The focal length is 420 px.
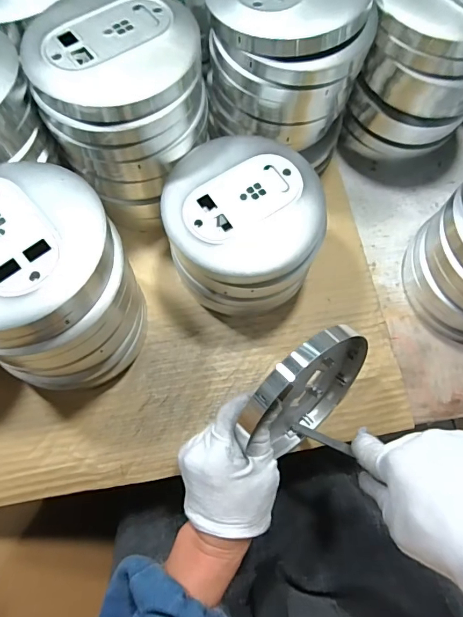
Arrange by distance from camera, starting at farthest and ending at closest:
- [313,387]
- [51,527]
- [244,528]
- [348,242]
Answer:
[51,527] > [348,242] > [313,387] > [244,528]

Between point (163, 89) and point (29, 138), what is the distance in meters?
0.118

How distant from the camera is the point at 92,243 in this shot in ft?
0.953

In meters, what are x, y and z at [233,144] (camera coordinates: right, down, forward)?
(0.002, -0.144, 0.372)

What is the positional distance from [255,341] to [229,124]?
8.72 inches

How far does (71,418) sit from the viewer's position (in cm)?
40.2

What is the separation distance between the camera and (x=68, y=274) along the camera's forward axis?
28.0 centimetres

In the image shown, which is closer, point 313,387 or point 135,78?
point 135,78

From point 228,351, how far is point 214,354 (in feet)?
0.046

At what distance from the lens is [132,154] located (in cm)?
37.6

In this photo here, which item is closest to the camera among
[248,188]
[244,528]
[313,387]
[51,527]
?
[244,528]

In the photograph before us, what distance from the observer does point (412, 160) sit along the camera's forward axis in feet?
1.646

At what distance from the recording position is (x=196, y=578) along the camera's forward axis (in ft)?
1.025

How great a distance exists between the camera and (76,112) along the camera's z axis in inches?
13.09

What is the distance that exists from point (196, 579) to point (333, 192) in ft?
1.308

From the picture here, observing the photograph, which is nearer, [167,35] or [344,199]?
[167,35]

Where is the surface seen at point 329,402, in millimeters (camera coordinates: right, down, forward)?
(93, 90, 405)

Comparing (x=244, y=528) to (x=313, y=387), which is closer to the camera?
(x=244, y=528)

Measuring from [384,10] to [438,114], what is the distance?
118mm

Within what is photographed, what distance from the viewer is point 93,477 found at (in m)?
0.390

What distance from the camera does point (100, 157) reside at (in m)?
0.369

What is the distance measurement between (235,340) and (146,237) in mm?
147

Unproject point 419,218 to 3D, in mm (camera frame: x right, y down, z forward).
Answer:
(211, -101, 475)
